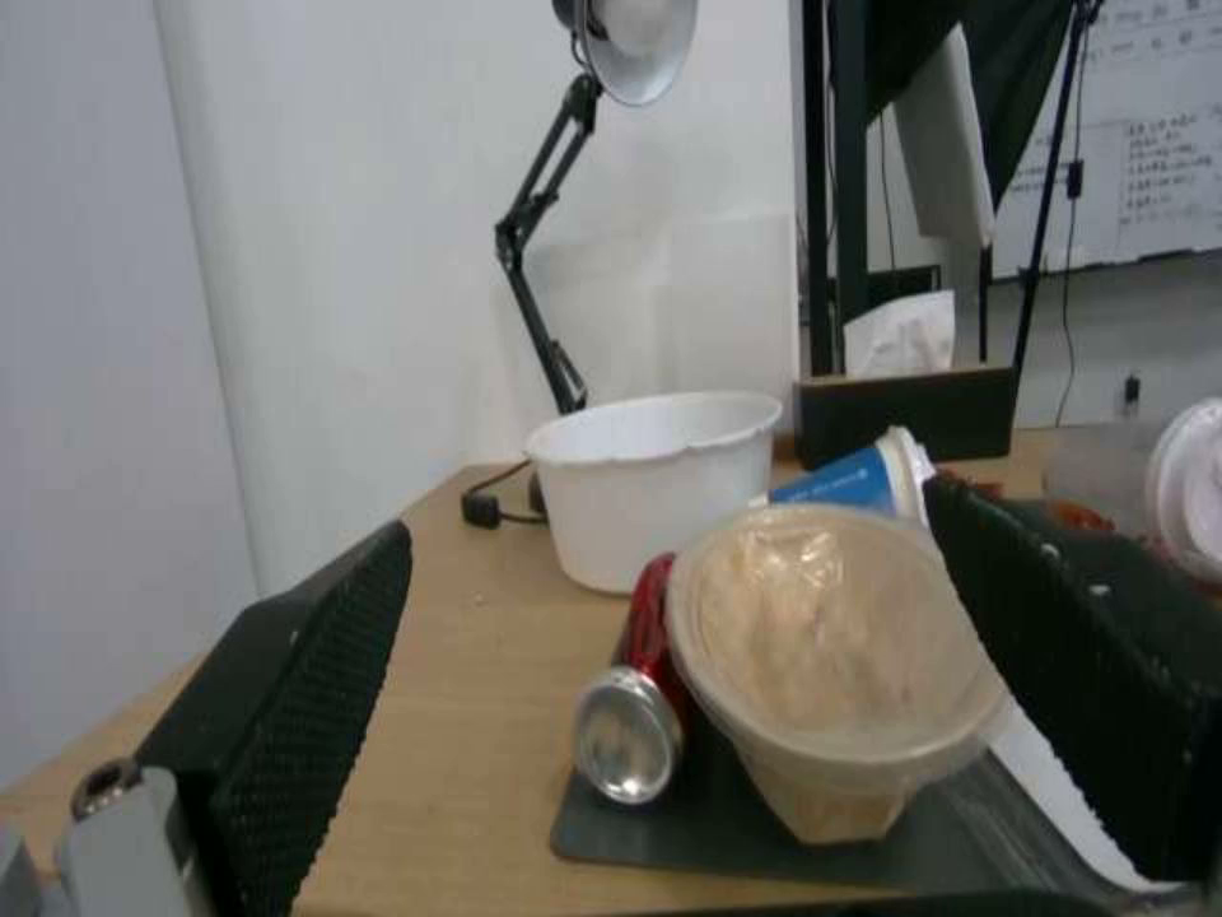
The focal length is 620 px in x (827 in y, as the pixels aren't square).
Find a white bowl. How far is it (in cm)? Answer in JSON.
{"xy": [654, 485], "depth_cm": 44.6}
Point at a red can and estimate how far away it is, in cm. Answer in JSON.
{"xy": [632, 715], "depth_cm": 27.1}
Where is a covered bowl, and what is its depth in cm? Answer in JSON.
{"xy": [829, 648], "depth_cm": 33.5}
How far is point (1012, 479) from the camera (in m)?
0.614
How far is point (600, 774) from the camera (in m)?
0.280
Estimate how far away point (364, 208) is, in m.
0.893
